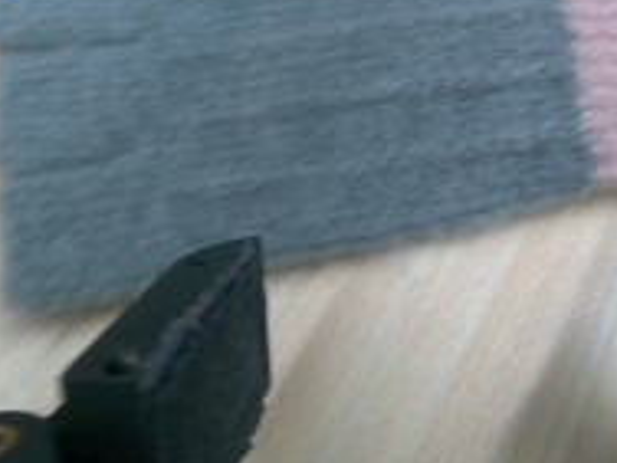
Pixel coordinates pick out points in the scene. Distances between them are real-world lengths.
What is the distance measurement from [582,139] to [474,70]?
26 millimetres

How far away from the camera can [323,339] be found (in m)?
0.122

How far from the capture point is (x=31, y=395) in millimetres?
121

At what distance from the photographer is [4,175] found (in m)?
0.135

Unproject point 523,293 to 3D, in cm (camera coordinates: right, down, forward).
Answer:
(3.9, 1.1, 12.3)

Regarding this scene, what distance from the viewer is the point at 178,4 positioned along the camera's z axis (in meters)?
0.148

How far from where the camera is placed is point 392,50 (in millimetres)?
143

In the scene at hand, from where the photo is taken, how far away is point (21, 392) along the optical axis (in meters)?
0.121

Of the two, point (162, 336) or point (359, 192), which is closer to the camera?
point (162, 336)

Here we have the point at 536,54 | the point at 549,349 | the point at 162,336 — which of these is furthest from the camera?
the point at 536,54

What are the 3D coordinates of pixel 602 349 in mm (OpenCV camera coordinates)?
(52, 21, 119)

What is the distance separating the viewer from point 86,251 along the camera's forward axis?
0.129 metres

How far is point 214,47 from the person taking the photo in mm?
144

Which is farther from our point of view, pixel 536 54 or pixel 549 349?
pixel 536 54

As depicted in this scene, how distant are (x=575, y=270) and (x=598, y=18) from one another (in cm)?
5.9

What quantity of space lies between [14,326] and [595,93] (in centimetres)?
11.4

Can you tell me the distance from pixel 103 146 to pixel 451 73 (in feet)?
0.217

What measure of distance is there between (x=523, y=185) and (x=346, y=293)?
0.040m

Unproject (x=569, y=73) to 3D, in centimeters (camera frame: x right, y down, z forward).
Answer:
(5.4, -3.3, 14.0)

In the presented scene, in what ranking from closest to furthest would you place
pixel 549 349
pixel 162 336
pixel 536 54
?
pixel 162 336 < pixel 549 349 < pixel 536 54

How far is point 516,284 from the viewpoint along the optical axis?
0.124 m

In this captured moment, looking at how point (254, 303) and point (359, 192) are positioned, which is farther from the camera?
point (359, 192)
